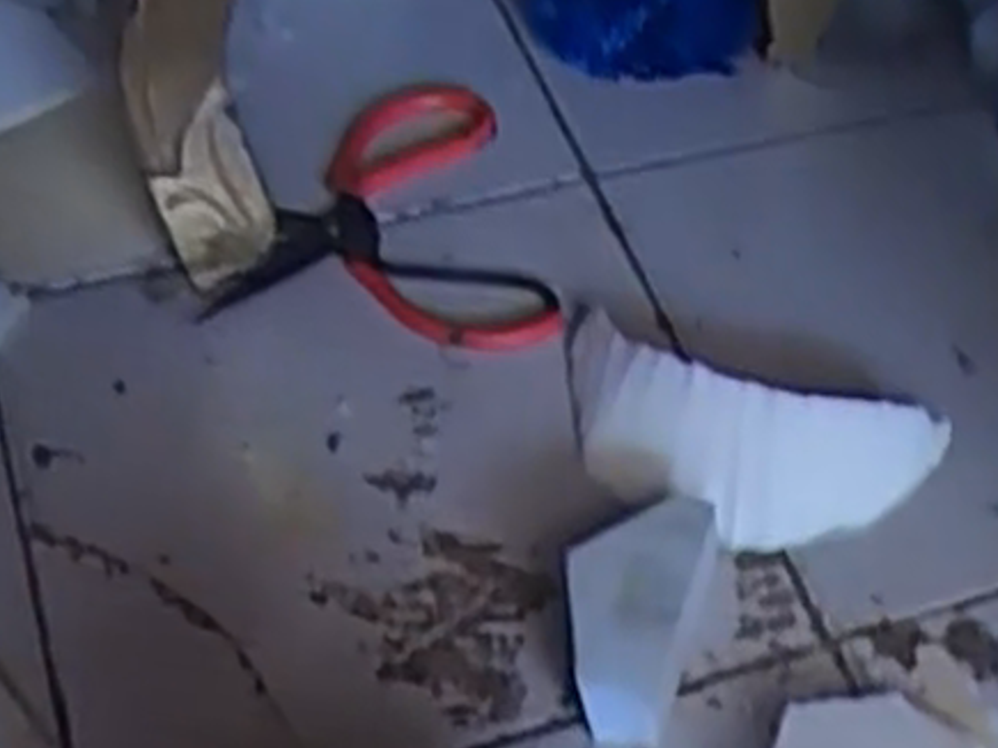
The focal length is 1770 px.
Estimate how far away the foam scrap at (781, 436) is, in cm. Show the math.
Opposite edges: (565, 345), (942, 460)
Physical size ≈ 17.3 cm
Size in the image = √((942 - 565)² + (460 - 345)²) = 394 px
Depth = focal length × physical size / size in the image = 1770 × 17.3 / 394 = 77.7 cm
